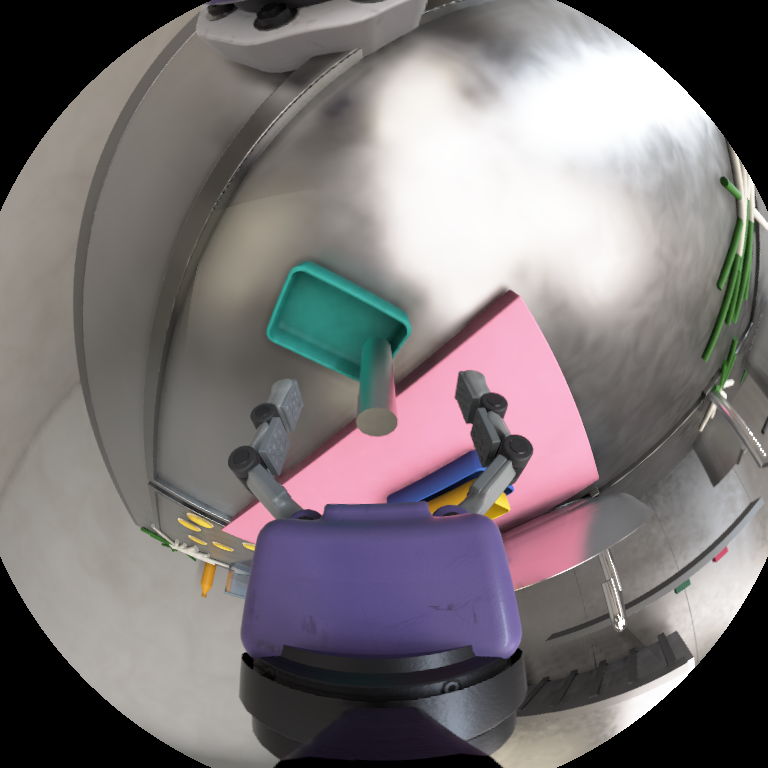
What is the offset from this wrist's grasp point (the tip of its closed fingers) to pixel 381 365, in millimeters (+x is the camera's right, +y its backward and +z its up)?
(2, -11, 12)

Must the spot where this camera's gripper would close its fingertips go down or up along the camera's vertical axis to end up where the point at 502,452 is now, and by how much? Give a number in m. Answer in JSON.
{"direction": "down", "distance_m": 0.023}

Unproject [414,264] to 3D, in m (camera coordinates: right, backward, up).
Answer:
(0.021, -0.161, 0.083)

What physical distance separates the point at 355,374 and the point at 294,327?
60 mm

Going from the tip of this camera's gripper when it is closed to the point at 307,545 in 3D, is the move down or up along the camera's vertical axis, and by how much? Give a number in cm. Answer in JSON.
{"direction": "down", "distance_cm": 3.5}

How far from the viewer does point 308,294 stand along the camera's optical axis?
0.551 feet

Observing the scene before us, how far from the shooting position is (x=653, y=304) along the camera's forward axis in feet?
0.537

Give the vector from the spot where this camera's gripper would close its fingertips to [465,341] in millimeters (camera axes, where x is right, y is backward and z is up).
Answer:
(64, -49, 33)

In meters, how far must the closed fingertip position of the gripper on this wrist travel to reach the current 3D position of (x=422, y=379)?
0.077

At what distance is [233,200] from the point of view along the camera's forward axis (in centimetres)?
12.2

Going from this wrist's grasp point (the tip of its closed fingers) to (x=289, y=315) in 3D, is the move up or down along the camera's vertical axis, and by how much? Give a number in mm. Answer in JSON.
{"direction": "up", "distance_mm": 53}

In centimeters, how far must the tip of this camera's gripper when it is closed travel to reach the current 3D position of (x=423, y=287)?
8.8

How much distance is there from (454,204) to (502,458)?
0.155m

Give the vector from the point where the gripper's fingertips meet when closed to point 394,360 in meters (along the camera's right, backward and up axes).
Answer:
(0.012, -0.079, 0.021)

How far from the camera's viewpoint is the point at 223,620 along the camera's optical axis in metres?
1.008

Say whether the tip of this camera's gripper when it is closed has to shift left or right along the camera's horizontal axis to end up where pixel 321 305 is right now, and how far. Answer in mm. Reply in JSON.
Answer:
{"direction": "left", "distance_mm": 42}

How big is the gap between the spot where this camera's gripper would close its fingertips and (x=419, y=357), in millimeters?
87

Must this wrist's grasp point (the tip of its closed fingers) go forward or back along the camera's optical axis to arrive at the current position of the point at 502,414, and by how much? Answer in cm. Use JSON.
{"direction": "back", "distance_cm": 3.0}

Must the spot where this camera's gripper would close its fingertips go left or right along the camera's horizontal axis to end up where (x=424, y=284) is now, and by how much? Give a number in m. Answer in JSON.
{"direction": "right", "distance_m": 0.032}

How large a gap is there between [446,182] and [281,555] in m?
0.199
